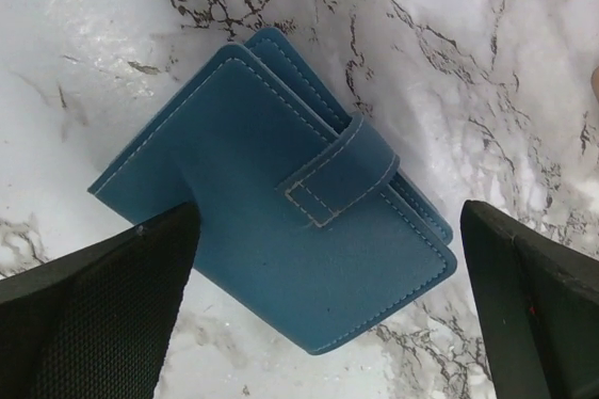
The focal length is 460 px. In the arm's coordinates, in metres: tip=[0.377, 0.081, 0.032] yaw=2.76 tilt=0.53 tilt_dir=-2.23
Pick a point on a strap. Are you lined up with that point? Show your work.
Strap: at (352, 169)
Where the gripper would land: (329, 210)
Error right in the picture: about 0.007 m
Error up in the picture: about 0.016 m
Picture right, in the arm's axes = (cos(yaw), sin(yaw)) = (cos(2.76), sin(2.76)) = (-0.928, 0.372)
Picture up, in the arm's axes = (-sin(yaw), cos(yaw)) = (-0.372, -0.928)
Move = error right * picture right + error up * picture up = 0.007 * (-0.928, 0.372) + 0.016 * (-0.372, -0.928) = (-0.012, -0.012) m
Target = tip + move = (0.377, 0.081) + (-0.012, -0.012) = (0.365, 0.069) m
Distance to move = sqrt((-0.012)^2 + (-0.012)^2) = 0.017 m
Lined up (within 0.02 m)? 0.017 < 0.02, so yes
